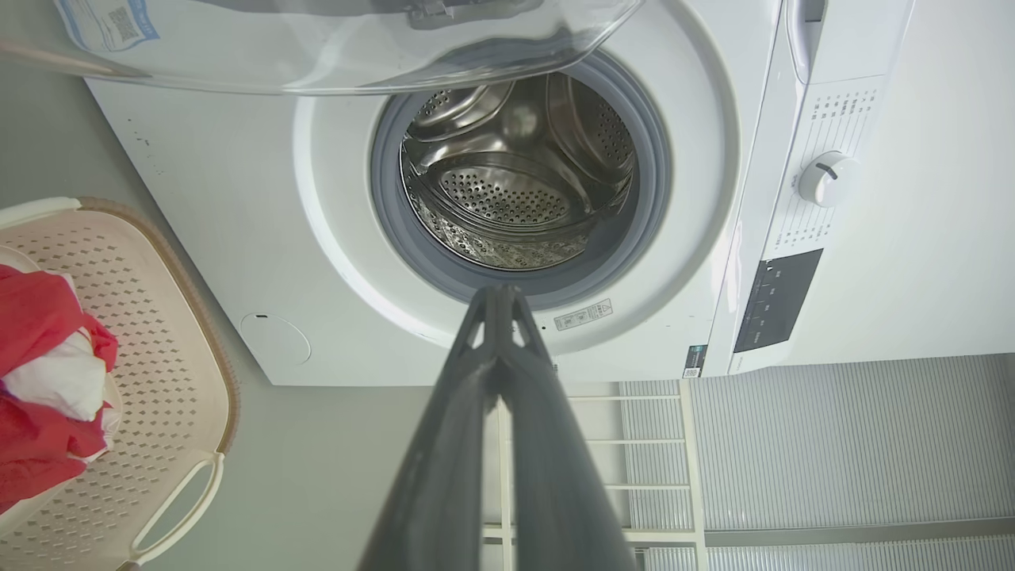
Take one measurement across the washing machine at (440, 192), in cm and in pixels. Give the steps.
Physical span ≈ 81.8 cm
Edge pixels: (151, 192), (848, 192)
Apparent span = 848 - 151 = 697 px
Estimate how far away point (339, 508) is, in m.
0.905
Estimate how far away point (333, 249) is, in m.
0.510
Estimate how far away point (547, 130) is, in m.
0.781
